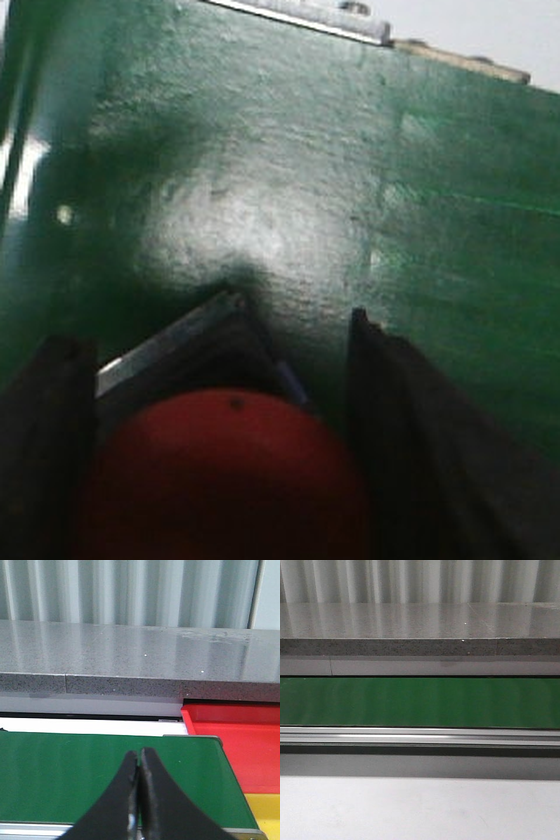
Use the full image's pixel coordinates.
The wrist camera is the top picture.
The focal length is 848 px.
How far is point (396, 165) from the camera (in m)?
0.182
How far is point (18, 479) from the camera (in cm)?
8.5
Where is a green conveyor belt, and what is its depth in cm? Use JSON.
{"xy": [479, 255], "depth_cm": 18.4}
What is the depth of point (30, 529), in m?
0.090
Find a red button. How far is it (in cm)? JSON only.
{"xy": [220, 515], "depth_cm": 10.8}
